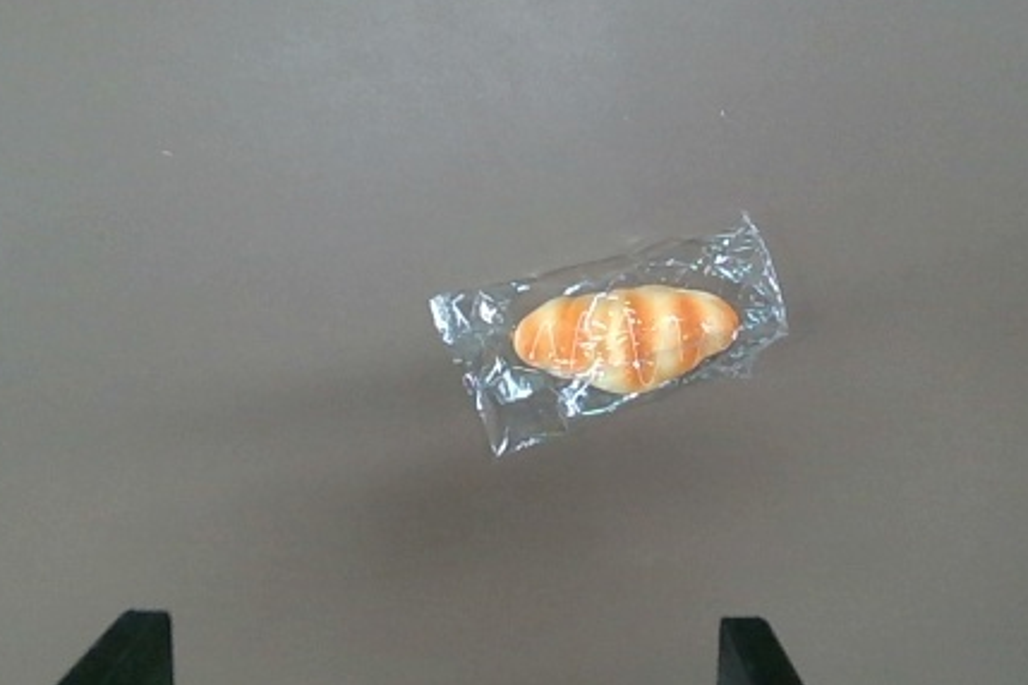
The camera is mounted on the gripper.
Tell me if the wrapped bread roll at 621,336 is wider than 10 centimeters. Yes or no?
no

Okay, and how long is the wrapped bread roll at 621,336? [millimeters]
roughly 132 millimeters

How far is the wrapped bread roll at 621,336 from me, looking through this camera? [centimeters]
roughly 54.6 centimeters

